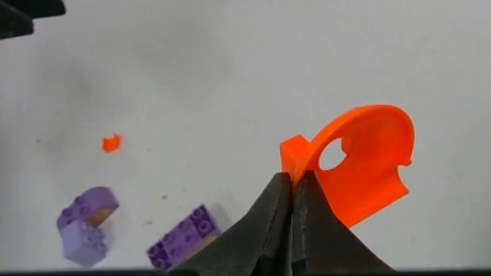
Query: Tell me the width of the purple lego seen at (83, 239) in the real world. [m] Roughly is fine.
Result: ~0.04 m
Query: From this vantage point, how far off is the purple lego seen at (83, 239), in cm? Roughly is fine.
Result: ~43 cm
